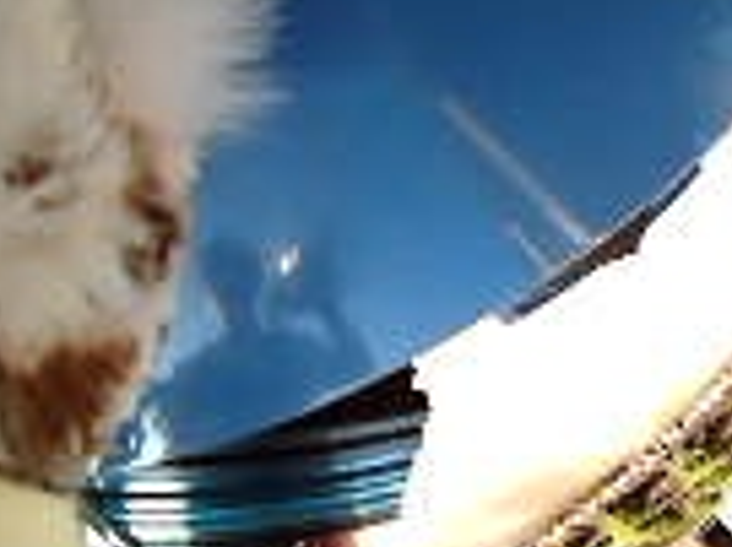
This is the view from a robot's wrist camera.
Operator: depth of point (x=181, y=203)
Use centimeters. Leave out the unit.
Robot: 9.1
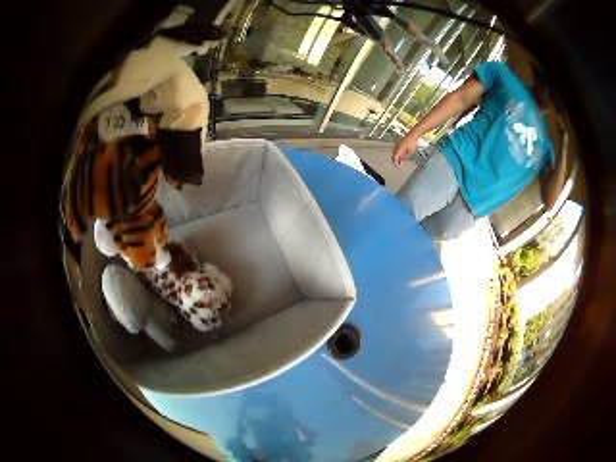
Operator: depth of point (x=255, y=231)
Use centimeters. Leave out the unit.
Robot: 25.6
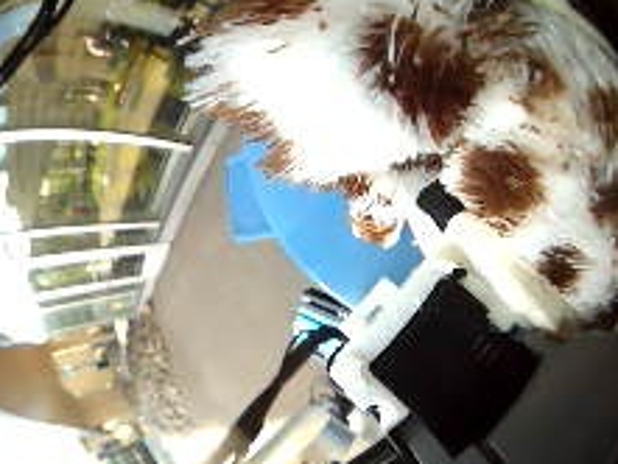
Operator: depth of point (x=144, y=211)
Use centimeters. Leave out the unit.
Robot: 193.6
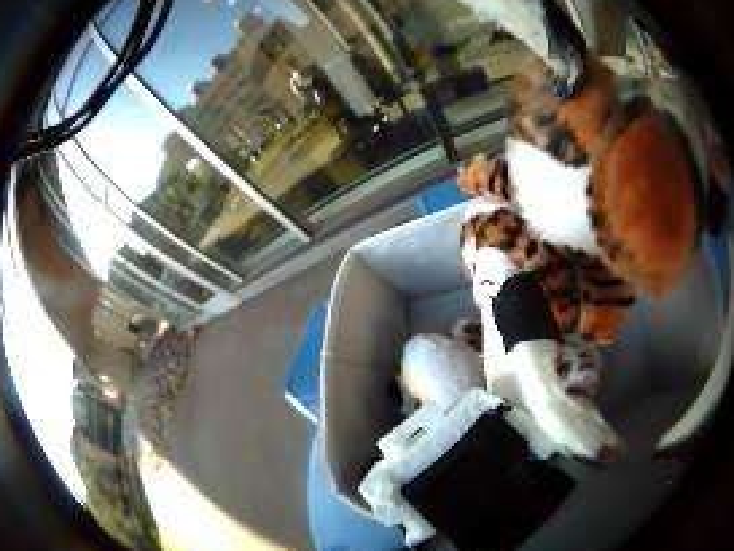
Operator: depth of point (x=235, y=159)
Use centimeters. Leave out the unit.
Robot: 112.2
